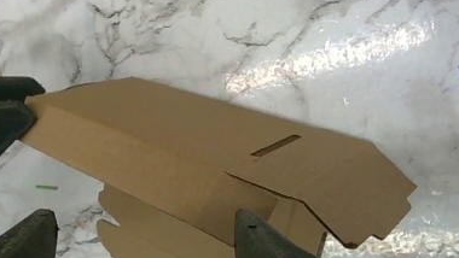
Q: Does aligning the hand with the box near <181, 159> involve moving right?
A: Yep.
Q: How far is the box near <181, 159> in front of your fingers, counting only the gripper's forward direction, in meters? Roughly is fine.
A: 0.04 meters along the approach axis.
